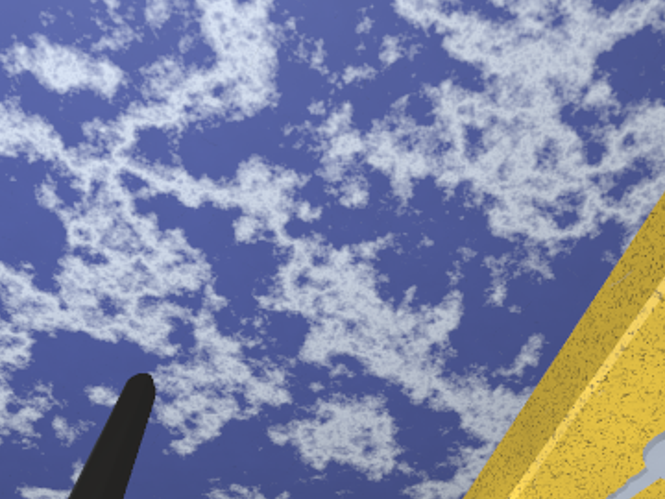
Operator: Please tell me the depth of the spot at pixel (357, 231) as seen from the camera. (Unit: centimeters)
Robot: 104.6 centimeters.
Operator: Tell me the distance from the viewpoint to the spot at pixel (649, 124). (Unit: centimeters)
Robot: 92.9 centimeters.
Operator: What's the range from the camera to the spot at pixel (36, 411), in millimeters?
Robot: 1283 millimeters.
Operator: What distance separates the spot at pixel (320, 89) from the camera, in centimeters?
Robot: 93.2 centimeters.
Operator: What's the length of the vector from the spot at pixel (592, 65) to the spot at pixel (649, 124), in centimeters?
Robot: 11.7 centimeters.
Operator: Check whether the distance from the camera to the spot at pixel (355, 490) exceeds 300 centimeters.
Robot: No.
